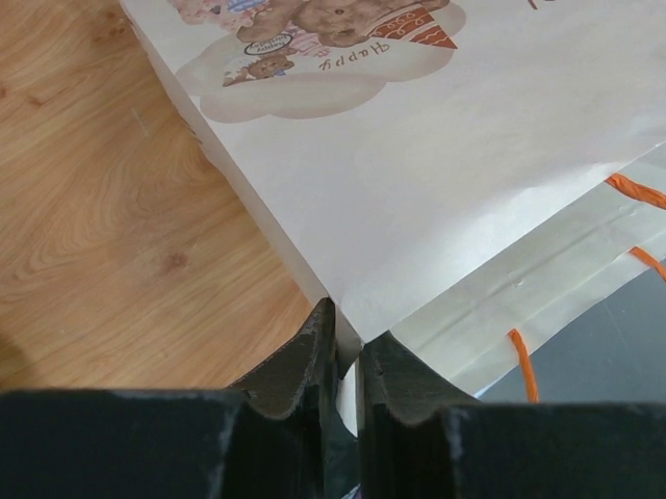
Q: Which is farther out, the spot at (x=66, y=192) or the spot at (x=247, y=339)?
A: spot at (x=247, y=339)
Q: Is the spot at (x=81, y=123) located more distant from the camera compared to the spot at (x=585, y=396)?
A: no
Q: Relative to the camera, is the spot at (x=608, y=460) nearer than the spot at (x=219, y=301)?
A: yes
